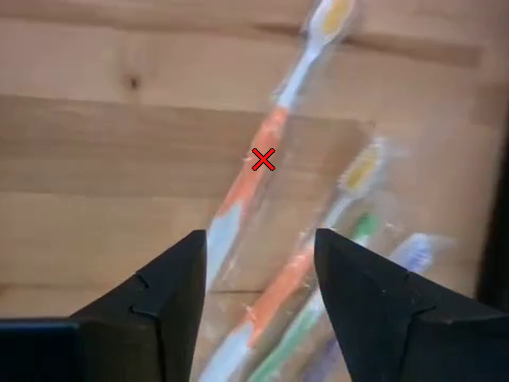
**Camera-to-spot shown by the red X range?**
178 millimeters.

